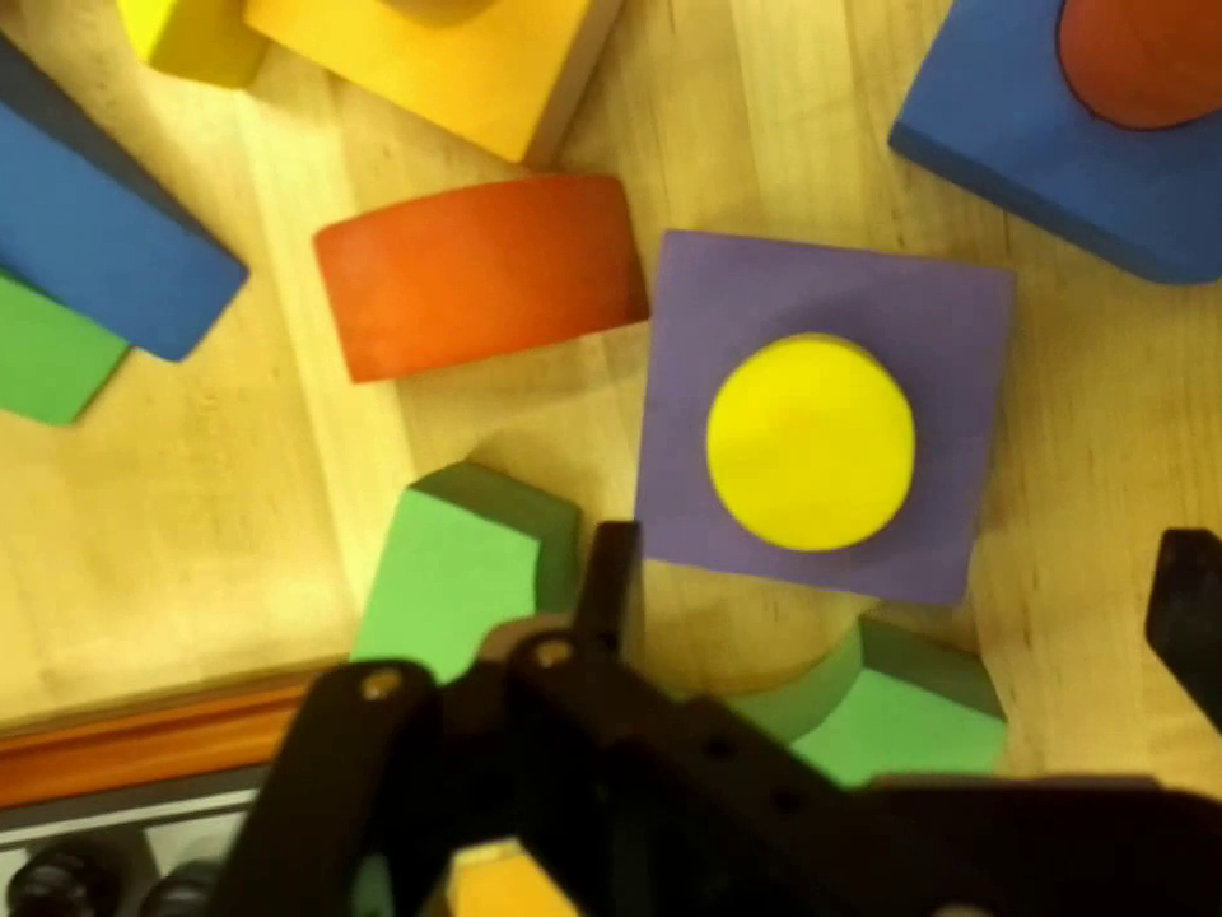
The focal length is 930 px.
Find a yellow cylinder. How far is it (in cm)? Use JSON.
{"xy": [811, 442], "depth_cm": 16.8}
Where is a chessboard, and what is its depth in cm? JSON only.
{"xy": [106, 759], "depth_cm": 27.2}
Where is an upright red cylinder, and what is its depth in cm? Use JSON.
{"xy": [1167, 57], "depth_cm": 14.4}
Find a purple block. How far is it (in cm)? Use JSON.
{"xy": [950, 406], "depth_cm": 20.2}
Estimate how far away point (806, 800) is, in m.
0.08
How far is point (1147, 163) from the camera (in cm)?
18.9
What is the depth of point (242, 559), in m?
0.27
